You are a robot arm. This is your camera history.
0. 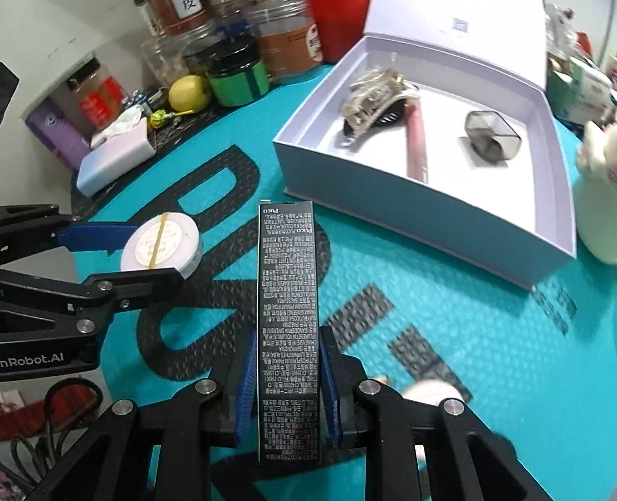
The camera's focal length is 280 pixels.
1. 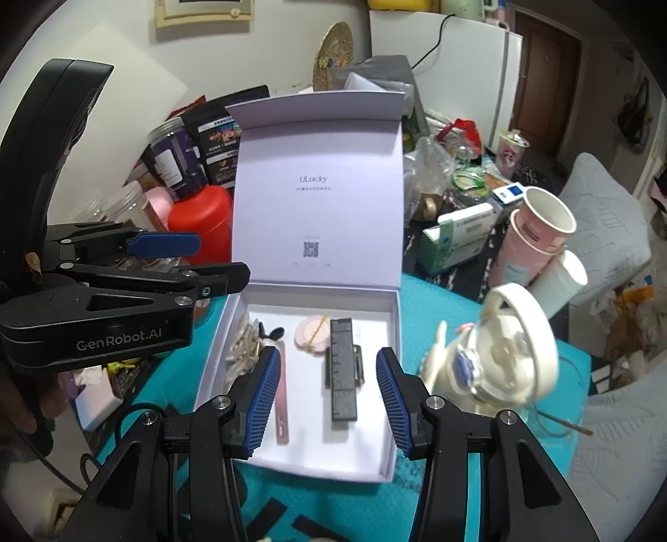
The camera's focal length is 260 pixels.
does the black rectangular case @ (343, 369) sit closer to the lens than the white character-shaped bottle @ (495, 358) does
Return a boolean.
False
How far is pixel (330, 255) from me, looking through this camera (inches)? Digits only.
12
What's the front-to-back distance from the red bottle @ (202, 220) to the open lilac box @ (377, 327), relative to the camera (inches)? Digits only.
2
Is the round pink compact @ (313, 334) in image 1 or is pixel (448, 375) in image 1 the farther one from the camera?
round pink compact @ (313, 334) in image 1
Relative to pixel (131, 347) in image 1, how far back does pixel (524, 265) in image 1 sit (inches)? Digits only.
8
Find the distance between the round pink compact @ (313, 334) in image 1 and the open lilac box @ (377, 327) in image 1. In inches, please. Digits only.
3
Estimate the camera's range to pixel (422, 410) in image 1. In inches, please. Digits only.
3
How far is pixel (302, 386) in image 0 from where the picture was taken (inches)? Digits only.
4
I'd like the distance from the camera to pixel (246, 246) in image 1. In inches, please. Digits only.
13
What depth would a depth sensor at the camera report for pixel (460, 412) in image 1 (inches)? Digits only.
3
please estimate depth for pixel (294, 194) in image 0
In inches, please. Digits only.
9
